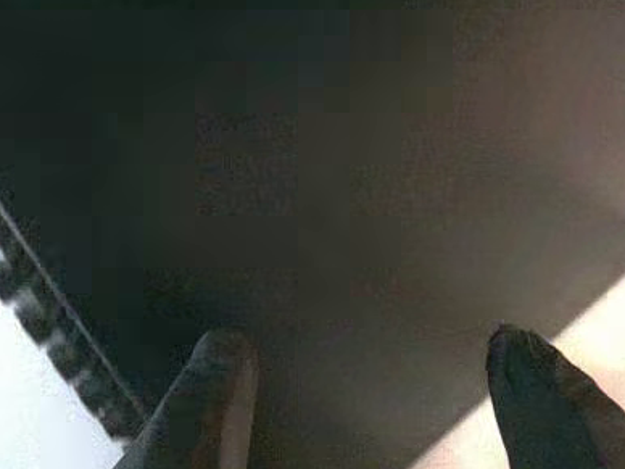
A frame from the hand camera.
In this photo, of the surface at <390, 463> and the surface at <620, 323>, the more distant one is the surface at <620, 323>.
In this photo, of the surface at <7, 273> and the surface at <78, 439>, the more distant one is the surface at <78, 439>.
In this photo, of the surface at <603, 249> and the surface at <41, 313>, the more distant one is the surface at <603, 249>.
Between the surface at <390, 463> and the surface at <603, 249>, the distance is 404 mm.
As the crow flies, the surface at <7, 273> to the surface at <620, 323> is 822 mm.
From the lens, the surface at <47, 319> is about 492 mm away.
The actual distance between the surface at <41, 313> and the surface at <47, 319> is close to 7 mm.
